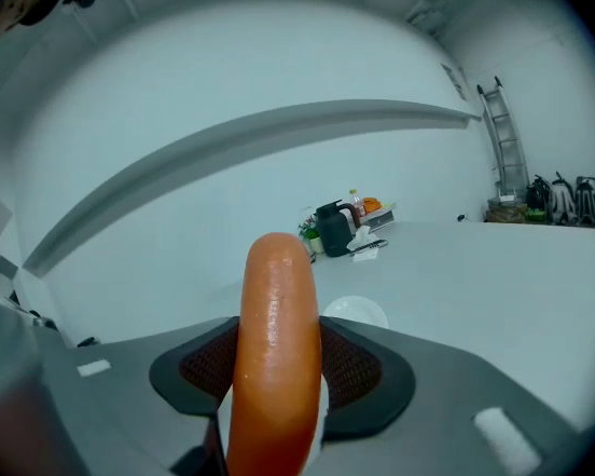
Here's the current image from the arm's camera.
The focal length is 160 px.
(1) What is the depth value of the plate at pixel <357, 310> in inches? Roughly is fine. Just the number.
Solution: 13
(2) Depth-wise, the spot at <309, 365> or the spot at <305, 137>: which comes first?
Solution: spot at <309, 365>
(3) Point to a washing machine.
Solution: Can't see any washing machine
